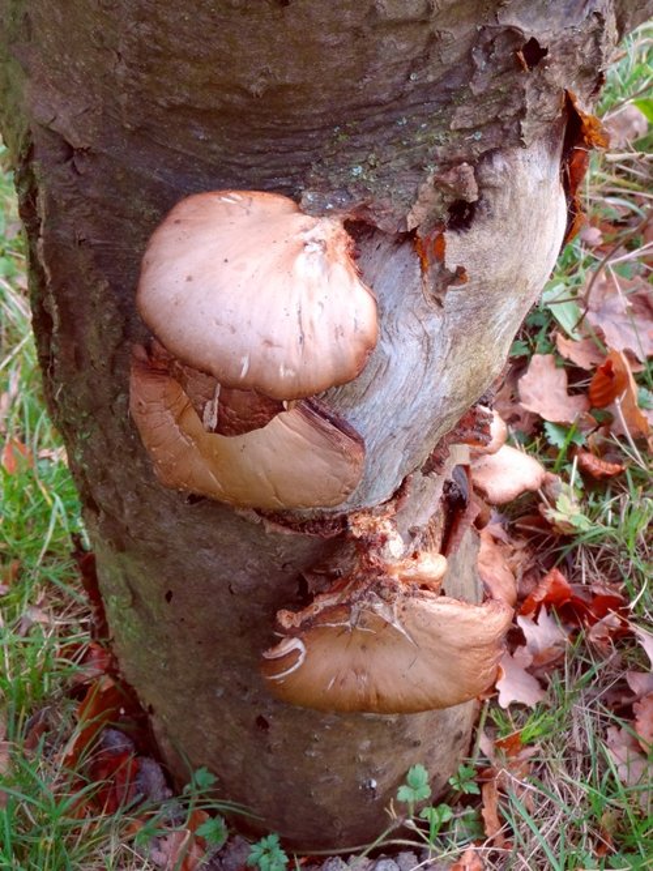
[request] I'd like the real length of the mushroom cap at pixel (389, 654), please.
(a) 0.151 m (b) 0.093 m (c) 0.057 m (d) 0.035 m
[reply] (a) 0.151 m
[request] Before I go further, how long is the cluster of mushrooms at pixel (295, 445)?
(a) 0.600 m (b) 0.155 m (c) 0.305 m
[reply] (c) 0.305 m
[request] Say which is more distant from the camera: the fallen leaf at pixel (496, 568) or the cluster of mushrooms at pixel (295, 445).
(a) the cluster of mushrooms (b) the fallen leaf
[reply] (b) the fallen leaf
